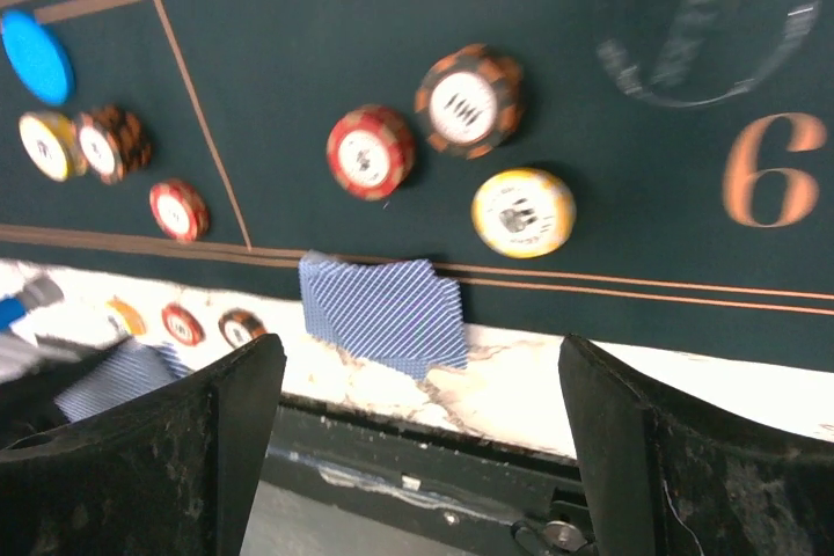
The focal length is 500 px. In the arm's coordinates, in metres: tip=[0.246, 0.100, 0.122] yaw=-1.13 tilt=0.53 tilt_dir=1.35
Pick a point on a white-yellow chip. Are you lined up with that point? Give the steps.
White-yellow chip: pixel (525, 202)
Where the gripper would land: (515, 224)
Offset right in the image ≈ 0.004 m
Offset up in the image ≈ 0.010 m
Image right, in the arm's axes = (cos(yaw), sin(yaw)) = (cos(-1.13), sin(-1.13)) = (0.427, -0.904)
Image up, in the arm's axes = (-sin(yaw), cos(yaw)) = (0.904, 0.427)
Move = offset right × image right + offset up × image up = 0.004 × (0.427, -0.904) + 0.010 × (0.904, 0.427) = (0.011, 0.001) m
Goal = tip + move = (0.246, 0.100) + (0.011, 0.001) = (0.257, 0.101) m
Distance to move = √(0.011² + 0.001²) = 0.011 m
Lined up (within 0.02 m)? 0.011 < 0.02, so yes
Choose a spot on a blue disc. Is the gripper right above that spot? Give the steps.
Blue disc: pixel (34, 49)
Where the gripper would land: (515, 224)
Offset right in the image ≈ -0.314 m
Offset up in the image ≈ 0.057 m
Image right, in the arm's axes = (cos(yaw), sin(yaw)) = (cos(-1.13), sin(-1.13)) = (0.427, -0.904)
Image up, in the arm's axes = (-sin(yaw), cos(yaw)) = (0.904, 0.427)
Move = offset right × image right + offset up × image up = -0.314 × (0.427, -0.904) + 0.057 × (0.904, 0.427) = (-0.083, 0.308) m
Goal = tip + move = (0.246, 0.100) + (-0.083, 0.308) = (0.163, 0.408) m
Distance to move = √((-0.083)² + 0.308²) = 0.319 m
Lined up (within 0.02 m)? 0.319 ≥ 0.02, so no
